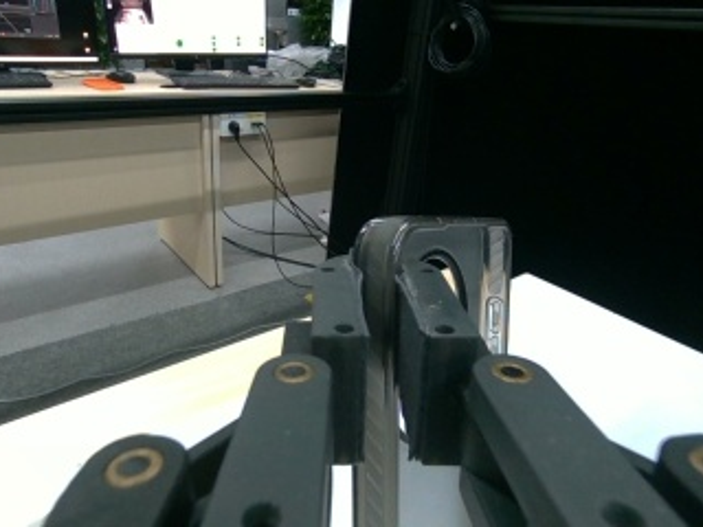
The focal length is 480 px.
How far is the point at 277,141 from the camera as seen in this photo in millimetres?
1710

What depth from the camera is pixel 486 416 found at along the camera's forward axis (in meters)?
0.067

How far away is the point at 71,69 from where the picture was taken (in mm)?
1547

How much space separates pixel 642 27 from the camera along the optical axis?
1.008 m

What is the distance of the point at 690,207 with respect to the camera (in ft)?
3.306

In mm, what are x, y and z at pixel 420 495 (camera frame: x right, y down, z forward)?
(16, 54, 110)

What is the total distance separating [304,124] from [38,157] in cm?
86.6

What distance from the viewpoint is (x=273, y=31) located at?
1.905 m

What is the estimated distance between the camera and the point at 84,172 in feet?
4.553

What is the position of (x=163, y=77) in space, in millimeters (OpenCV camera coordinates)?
(-636, -628, 1576)

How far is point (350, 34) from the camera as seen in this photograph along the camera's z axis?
1.340 meters

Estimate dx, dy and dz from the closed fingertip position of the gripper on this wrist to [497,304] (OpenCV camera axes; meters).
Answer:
(0.033, 0.004, 0.014)

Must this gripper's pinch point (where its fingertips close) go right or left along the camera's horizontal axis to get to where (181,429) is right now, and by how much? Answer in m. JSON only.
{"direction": "left", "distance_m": 0.146}

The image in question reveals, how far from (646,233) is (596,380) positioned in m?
0.741

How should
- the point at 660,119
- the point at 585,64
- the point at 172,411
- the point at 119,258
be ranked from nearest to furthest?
the point at 172,411 < the point at 660,119 < the point at 585,64 < the point at 119,258

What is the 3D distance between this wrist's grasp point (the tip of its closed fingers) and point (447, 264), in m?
0.020

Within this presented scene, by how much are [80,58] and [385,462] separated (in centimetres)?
186.6

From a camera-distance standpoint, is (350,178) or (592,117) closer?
(592,117)

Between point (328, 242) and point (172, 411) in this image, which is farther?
point (328, 242)

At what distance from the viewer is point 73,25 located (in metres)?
1.502

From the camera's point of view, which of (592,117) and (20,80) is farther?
(20,80)

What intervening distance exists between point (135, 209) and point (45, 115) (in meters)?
0.658

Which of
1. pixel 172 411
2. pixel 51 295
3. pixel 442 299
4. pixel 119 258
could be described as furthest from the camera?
pixel 119 258

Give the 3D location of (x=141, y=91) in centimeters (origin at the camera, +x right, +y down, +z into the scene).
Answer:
(-62.4, -51.3, 138.0)

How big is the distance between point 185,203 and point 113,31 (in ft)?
2.031

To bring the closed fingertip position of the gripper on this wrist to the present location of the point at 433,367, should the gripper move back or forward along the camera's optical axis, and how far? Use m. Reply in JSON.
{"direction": "back", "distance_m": 0.034}

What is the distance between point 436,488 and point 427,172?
146.5 cm
